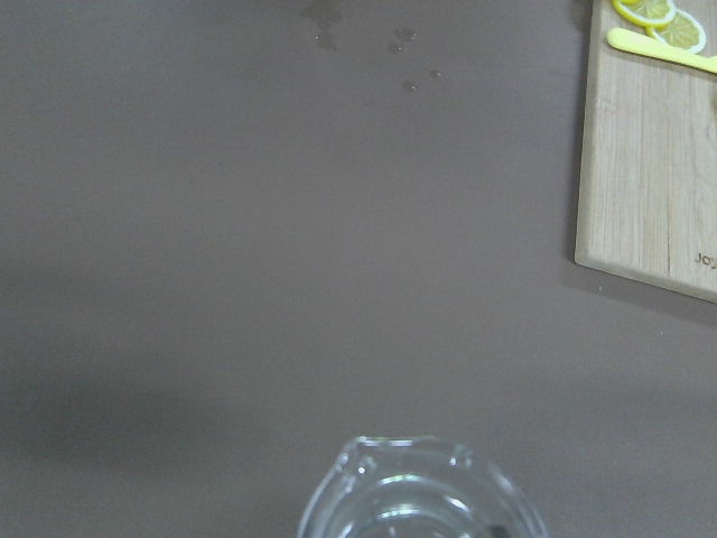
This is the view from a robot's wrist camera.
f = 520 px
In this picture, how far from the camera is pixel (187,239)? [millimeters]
349 mm
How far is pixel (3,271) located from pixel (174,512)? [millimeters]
182 mm
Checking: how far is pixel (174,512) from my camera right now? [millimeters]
288 mm
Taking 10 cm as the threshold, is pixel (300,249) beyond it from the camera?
yes
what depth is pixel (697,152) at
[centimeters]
42.2 cm
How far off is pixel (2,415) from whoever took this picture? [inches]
11.5 in
